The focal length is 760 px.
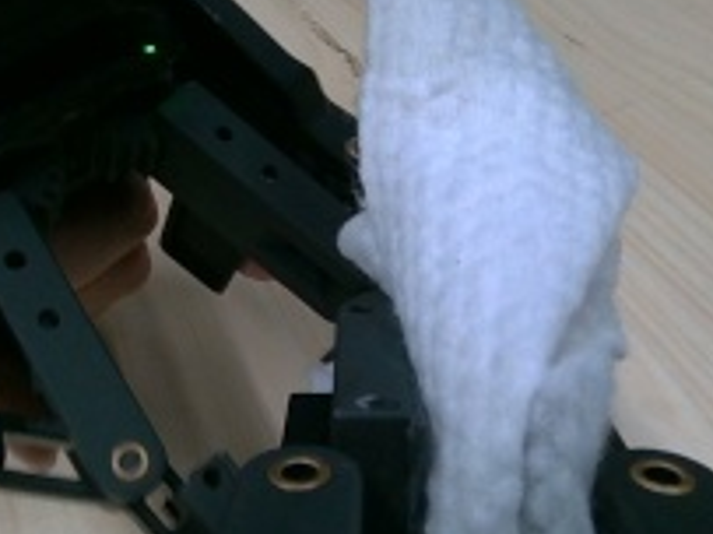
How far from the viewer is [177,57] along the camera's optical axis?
12.9cm

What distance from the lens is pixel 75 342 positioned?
0.105 metres

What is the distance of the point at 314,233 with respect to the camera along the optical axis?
5.20 inches

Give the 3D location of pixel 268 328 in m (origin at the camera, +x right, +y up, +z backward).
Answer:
(-0.024, -0.017, -0.212)

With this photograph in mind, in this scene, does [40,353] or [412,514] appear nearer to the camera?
[412,514]

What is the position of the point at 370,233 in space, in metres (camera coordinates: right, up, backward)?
(0.002, 0.004, -0.098)

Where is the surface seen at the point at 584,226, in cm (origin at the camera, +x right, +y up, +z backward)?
(2.4, 0.4, -8.1)

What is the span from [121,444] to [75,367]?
1.2 centimetres

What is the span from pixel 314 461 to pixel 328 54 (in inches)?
9.97

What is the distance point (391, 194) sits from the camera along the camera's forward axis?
0.090 meters

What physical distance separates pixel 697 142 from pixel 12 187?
211 millimetres

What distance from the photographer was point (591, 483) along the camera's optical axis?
2.86 inches

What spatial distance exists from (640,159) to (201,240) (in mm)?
151

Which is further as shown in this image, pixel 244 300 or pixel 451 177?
pixel 244 300

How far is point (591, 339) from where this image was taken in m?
0.080

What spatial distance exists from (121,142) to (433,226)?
2.78 inches

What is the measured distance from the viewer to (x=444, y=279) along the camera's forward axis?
0.268ft

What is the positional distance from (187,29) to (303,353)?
9.6 centimetres

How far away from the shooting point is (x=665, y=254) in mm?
215

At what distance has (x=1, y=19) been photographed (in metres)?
0.104

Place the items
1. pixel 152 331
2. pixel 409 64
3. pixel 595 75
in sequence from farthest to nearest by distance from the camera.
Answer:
pixel 595 75
pixel 152 331
pixel 409 64

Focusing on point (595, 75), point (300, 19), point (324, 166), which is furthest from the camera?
point (300, 19)
